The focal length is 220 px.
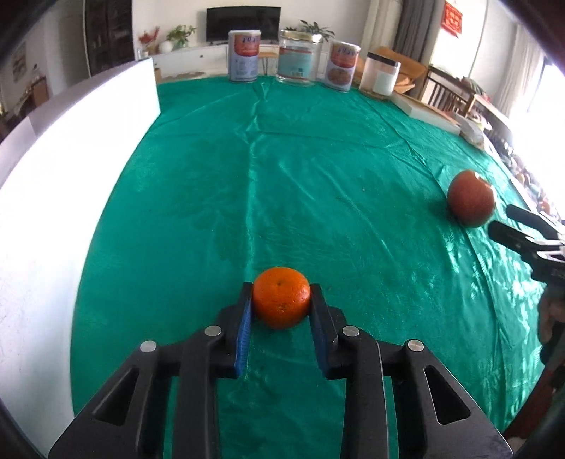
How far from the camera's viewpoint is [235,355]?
6.8 cm

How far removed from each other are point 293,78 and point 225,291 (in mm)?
442

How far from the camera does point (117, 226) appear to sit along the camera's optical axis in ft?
0.482

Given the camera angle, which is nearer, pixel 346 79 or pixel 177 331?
pixel 177 331

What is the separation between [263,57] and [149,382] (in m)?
2.620

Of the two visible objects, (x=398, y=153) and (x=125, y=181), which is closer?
(x=125, y=181)

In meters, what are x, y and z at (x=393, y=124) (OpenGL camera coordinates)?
(0.209, 0.200, -0.325)

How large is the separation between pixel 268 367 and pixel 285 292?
46 mm

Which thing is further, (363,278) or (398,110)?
(398,110)

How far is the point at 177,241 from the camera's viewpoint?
0.478 feet

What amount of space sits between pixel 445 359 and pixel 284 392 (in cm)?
12.2

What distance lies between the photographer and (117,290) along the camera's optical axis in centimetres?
11.7

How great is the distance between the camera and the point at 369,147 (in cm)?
25.4

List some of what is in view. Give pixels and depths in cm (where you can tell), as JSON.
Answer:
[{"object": "small orange", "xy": [281, 302], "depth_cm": 10.3}, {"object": "white board", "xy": [70, 159]}, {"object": "apple", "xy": [471, 197]}, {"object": "green tablecloth", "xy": [282, 159], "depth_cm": 21.2}]

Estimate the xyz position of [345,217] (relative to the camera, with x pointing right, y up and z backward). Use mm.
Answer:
(54, 14, -175)

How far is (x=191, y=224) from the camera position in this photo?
0.156m

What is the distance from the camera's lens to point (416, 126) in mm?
355

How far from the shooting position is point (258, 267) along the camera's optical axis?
14.1cm
